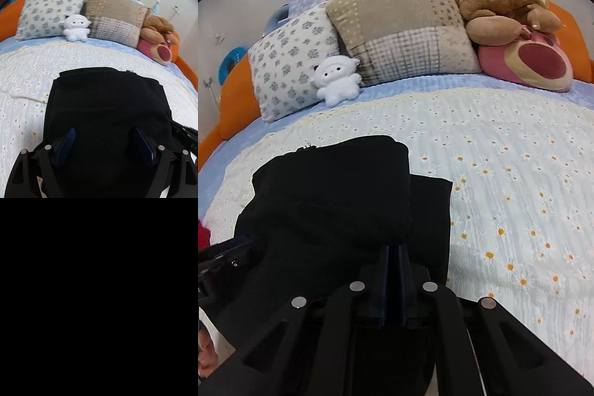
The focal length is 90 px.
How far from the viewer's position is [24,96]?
153 millimetres

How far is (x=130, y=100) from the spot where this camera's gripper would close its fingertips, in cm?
5.8

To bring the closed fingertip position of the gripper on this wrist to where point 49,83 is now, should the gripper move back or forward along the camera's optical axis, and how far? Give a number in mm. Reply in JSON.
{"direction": "forward", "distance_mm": 53}

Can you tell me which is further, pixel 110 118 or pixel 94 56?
pixel 94 56

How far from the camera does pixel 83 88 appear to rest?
14.5 centimetres

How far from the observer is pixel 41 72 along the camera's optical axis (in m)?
0.201

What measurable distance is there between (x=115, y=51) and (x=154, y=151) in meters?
0.410

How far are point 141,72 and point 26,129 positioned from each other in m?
0.380

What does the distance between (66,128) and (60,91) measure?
0.066 m

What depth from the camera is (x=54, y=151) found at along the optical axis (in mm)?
63

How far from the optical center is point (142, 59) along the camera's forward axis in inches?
16.32

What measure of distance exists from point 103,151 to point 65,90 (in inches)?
4.12

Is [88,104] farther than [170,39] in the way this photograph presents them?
No

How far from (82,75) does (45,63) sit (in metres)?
0.160

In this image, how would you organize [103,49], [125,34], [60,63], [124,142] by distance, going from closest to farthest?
1. [124,142]
2. [60,63]
3. [103,49]
4. [125,34]

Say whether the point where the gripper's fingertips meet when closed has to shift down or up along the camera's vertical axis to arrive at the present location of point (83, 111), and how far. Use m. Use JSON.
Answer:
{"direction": "up", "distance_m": 0.026}

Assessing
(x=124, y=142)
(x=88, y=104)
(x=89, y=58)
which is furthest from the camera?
(x=89, y=58)

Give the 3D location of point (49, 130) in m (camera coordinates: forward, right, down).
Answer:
(0.102, -0.063, 0.039)

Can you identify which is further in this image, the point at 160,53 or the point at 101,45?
the point at 160,53

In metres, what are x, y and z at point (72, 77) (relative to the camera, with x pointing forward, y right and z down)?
(0.155, -0.046, -0.038)

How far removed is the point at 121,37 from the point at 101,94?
1.622 feet

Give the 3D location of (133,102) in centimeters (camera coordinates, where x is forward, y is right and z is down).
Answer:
(13.4, 5.2, 0.4)

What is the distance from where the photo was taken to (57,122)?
110 millimetres

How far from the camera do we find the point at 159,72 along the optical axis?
0.391m

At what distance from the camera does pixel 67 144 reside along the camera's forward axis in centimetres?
8.1

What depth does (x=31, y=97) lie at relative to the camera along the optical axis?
0.155 meters

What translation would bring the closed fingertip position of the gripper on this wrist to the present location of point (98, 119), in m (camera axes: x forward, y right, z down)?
(-0.012, -0.007, -0.017)
